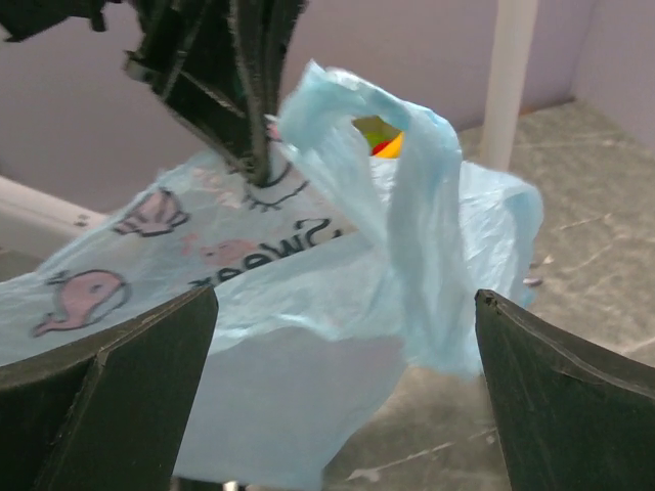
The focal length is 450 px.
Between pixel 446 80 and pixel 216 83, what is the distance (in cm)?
61.7

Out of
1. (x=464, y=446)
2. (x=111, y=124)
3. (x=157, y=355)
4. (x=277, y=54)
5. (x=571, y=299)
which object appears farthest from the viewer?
(x=111, y=124)

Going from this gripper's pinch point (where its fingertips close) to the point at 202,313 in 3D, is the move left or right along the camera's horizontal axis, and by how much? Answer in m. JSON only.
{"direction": "left", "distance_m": 0.044}

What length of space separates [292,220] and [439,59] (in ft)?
1.994

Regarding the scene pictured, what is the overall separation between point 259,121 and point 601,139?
0.707 m

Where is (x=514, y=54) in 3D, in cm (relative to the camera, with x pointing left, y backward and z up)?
(-13.2, -30.3, 13.5)

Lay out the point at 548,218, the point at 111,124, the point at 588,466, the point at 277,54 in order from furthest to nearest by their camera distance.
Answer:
the point at 111,124 > the point at 548,218 > the point at 277,54 > the point at 588,466

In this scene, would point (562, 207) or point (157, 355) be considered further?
point (562, 207)

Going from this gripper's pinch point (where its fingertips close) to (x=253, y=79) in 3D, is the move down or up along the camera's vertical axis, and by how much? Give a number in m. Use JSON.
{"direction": "up", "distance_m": 0.107}

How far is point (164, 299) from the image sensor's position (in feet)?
0.910

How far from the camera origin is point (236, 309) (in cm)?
25.9

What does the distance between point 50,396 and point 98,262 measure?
223 mm

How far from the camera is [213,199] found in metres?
0.266

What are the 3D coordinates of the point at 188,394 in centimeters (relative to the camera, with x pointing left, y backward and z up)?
(4.0, -13.2, -4.3)

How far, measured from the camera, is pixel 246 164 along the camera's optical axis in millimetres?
246

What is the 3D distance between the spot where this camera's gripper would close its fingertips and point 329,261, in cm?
10.0

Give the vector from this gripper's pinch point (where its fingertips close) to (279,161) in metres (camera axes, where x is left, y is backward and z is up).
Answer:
(0.031, -0.099, 0.065)

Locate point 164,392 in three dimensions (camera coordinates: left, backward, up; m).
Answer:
(0.041, -0.116, -0.037)

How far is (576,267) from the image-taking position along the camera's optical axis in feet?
1.847

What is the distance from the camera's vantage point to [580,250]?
580mm

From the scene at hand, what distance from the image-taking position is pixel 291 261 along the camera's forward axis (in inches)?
10.14

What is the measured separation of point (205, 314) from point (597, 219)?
63.5cm

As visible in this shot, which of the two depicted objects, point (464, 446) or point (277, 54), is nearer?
point (277, 54)

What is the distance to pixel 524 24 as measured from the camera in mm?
287

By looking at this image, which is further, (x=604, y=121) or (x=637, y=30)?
(x=604, y=121)

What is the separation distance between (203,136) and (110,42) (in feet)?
1.571

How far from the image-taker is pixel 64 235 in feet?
1.476
